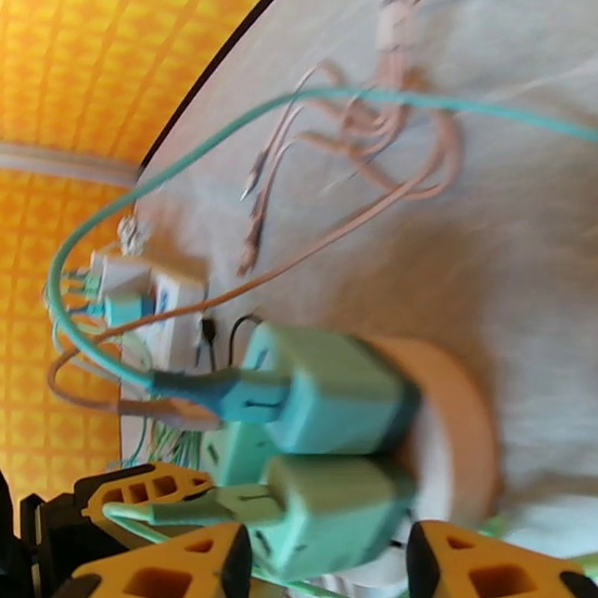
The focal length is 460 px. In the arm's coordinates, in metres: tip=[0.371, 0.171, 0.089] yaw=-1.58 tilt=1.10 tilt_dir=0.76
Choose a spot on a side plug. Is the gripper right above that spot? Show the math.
Side plug: pixel (340, 507)
Spot straight below the gripper: (523, 471)
Offset right in the picture ≈ -0.024 m
Offset up in the picture ≈ -0.003 m
Picture right, in the arm's axes = (cos(yaw), sin(yaw)) = (cos(-1.58), sin(-1.58)) = (-0.009, -1.000)
Picture up, in the arm's axes = (-sin(yaw), cos(yaw)) = (1.000, -0.009)
Move = offset right × picture right + offset up × picture up = -0.024 × (-0.009, -1.000) + (-0.003) × (1.000, -0.009) = (-0.003, 0.024) m
New position = tip + move = (0.371, 0.171) + (-0.003, 0.024) = (0.368, 0.195) m
Distance to move = √((-0.003)² + 0.024²) = 0.024 m
Lined up (within 0.02 m)? 0.024 ≥ 0.02, so no
